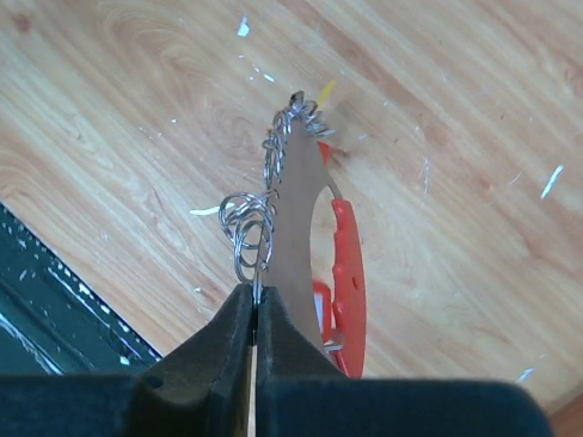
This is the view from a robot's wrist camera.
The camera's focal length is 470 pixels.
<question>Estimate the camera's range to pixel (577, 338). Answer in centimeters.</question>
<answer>34.0 cm.</answer>
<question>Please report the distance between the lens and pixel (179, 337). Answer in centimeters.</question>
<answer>Approximately 34.9 cm.</answer>
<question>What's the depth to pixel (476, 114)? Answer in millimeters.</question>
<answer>The camera is 345 mm from pixel (476, 114).</answer>
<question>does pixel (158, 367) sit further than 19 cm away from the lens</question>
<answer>No.</answer>
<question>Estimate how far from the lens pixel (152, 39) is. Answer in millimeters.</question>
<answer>Looks like 354 mm.</answer>
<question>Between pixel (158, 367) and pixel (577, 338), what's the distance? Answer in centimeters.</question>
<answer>About 35.3 cm, straight-line.</answer>
